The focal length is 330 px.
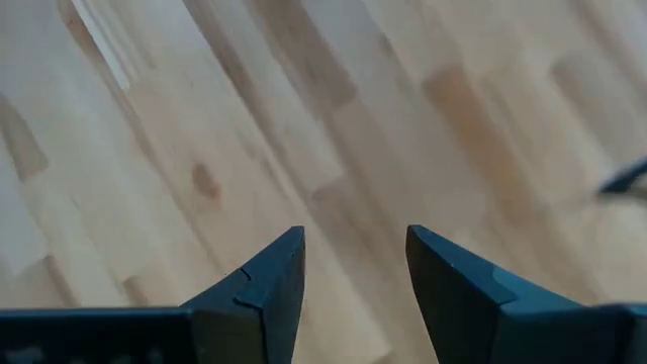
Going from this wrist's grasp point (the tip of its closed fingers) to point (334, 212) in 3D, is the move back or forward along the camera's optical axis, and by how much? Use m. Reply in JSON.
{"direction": "forward", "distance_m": 0.161}

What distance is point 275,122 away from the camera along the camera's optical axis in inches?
10.86

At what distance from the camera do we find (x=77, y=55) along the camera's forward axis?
29.2 centimetres

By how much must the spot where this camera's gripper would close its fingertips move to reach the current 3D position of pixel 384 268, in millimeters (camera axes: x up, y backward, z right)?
(-51, -157, 34)

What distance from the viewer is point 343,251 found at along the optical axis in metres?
0.269

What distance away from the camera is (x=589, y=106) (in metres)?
0.255

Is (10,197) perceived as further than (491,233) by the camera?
Yes

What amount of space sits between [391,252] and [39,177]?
12.58 inches

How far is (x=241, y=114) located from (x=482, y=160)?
0.203 m

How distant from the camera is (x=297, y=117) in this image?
0.900 feet

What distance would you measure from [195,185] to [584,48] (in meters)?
0.336

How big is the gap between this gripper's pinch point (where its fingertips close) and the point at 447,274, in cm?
3.7

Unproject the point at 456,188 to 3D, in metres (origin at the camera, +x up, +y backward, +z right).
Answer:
(-0.004, -0.263, 0.102)

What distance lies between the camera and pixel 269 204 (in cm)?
27.5

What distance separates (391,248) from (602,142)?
18.5 cm

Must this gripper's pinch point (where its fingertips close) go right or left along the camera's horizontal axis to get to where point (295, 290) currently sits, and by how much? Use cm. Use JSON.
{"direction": "left", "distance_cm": 1.9}

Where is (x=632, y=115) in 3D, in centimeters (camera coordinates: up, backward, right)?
(5.3, -25.3, 23.6)

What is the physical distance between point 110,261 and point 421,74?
1.021ft

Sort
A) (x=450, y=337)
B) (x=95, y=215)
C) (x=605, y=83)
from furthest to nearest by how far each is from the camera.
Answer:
1. (x=95, y=215)
2. (x=605, y=83)
3. (x=450, y=337)

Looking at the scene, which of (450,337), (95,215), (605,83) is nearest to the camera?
(450,337)

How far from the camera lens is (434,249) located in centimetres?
8.5

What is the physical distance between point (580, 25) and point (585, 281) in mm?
202

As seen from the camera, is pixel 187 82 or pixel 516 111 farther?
pixel 187 82

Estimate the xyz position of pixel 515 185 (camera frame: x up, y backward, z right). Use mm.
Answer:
(-2, -259, 148)

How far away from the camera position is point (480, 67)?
0.863 ft

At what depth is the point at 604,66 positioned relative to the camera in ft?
0.837
